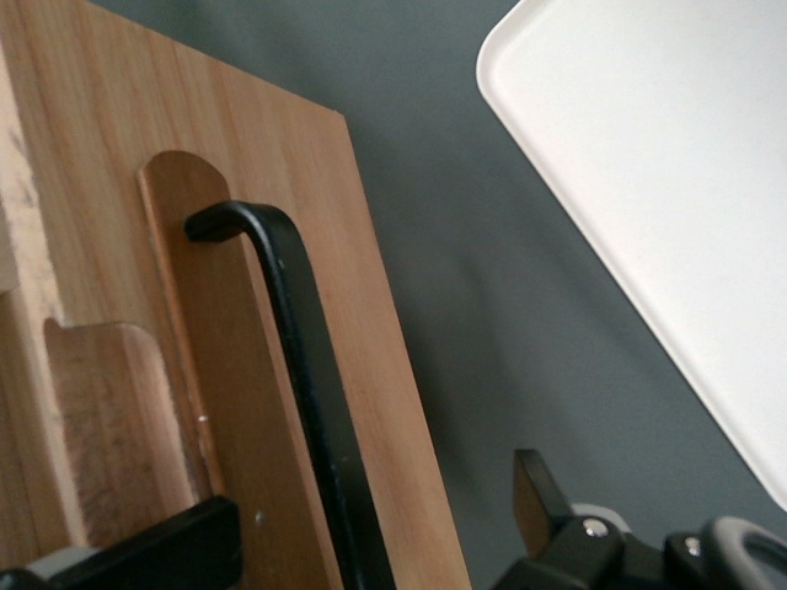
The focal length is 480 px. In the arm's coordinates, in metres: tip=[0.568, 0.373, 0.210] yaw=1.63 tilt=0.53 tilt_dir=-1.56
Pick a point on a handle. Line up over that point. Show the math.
Handle: at (346, 494)
Where the gripper would land: (369, 458)
Gap right in the image ≈ 0.007 m (as if seen from straight overhead; perspective puts the point's pixel left of the landing spot)
Gap up in the image ≈ 0.000 m
Image right, in the arm's axes = (cos(yaw), sin(yaw)) = (cos(1.63), sin(1.63)) = (-0.059, 0.998)
Image up, in the arm's axes = (-sin(yaw), cos(yaw)) = (-0.998, -0.059)
Move = gap right × image right + gap up × image up = 0.007 × (-0.059, 0.998) + 0.000 × (-0.998, -0.059) = (0.000, 0.007) m
Goal = tip + move = (0.568, 0.373) + (0.000, 0.007) = (0.568, 0.380) m
Length of the move = √(0.000² + 0.007²) = 0.007 m
Lined up to begin with (within 0.02 m)? 0.007 < 0.02, so yes
